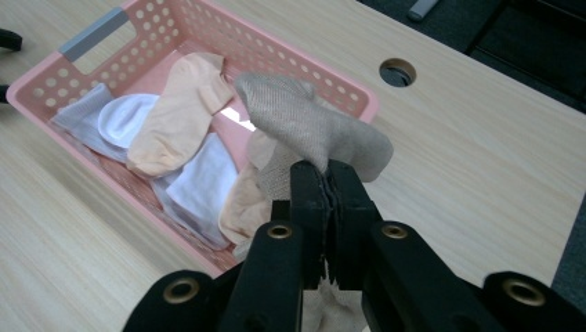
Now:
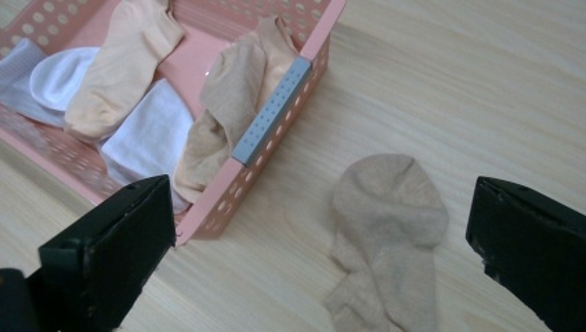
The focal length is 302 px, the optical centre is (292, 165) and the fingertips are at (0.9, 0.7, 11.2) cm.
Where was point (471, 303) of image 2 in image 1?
out of view
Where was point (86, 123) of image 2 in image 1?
[147, 163]
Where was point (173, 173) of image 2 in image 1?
[218, 216]
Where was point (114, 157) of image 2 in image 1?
[175, 198]
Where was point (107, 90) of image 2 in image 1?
[169, 137]
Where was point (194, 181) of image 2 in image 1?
[237, 226]
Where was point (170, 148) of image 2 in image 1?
[217, 194]
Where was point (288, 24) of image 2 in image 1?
[326, 97]
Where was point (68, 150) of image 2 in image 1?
[126, 182]
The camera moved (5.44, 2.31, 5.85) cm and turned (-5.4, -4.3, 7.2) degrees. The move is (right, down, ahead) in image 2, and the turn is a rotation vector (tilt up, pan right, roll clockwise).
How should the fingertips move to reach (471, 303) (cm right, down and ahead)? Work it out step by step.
In image 1: out of view, so can't triangulate
Estimated depth ~ 21.4 cm
Right of the camera ~ 12.9 cm
Down from the camera ~ 9.9 cm
Offset = (right, down, depth) - fingertips = (12.9, 9.9, 21.4) - (0.9, 0.7, 11.2) = (12.0, 9.2, 10.2) cm
Between the fingers? no
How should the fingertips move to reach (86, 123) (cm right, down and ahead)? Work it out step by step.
In image 1: (147, 163)
Lens distortion: small
With the camera's turn undone = (147, 163) rotated by (5.4, 4.3, -7.2) degrees = (173, 151)
Disparity in x = 173 - 86 = 87 px
Pixels from centre = 173 - 292 = -119 px
Depth = (focal length * move right - pixels from centre * move ahead) / disparity = (302 * 5.44 - (-119) * 5.85) / 87 = (1642.88 - (-696.15)) / 87 = 2339.03 / 87 = 26.9 cm
Right of the camera ~ -18.6 cm
Down from the camera ~ -3.8 cm
Offset = (right, down, depth) - fingertips = (-18.6, -3.8, 26.9) - (0.9, 0.7, 11.2) = (-19.5, -4.5, 15.7) cm
Between the fingers? no
